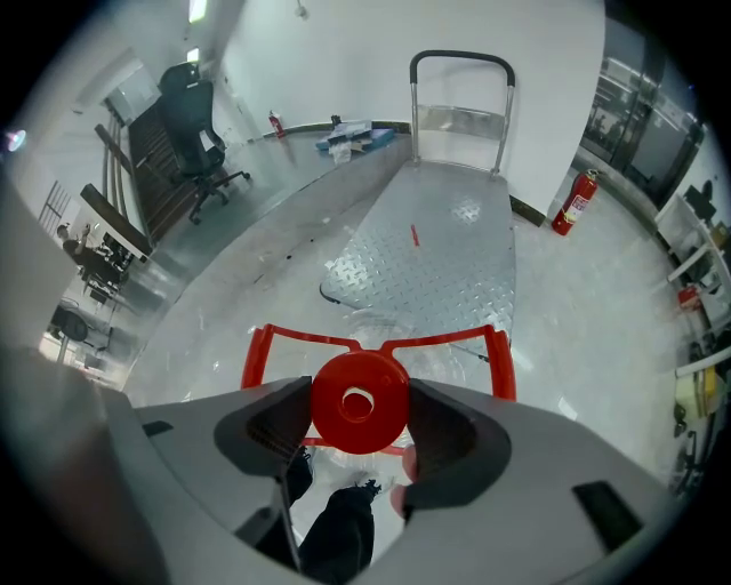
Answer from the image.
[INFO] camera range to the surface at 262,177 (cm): 107.6
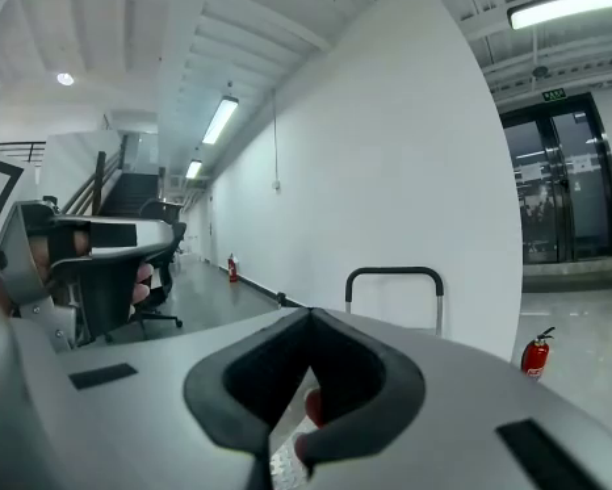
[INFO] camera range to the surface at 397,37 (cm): 76.5
